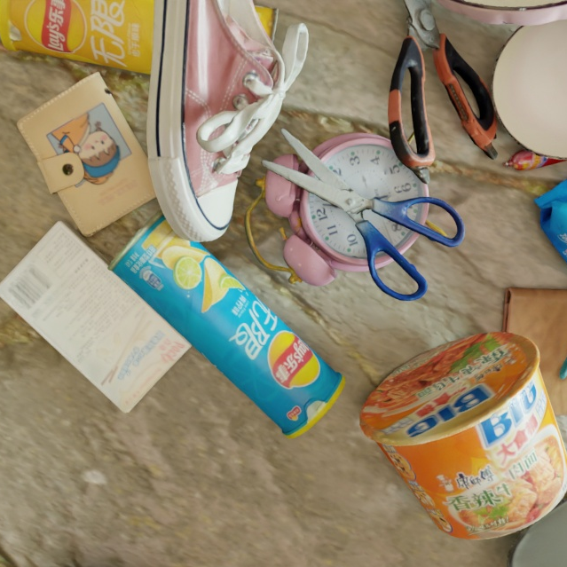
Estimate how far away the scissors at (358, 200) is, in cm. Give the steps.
Edges: (271, 211), (456, 211)
True size across the line of sight ≈ 14.5 cm
Apparent size = 456 − 271 = 185 px
Focal length ≈ 810 px
Depth = focal length × true size / apparent size = 810 × 14.5 / 185 = 63.5 cm
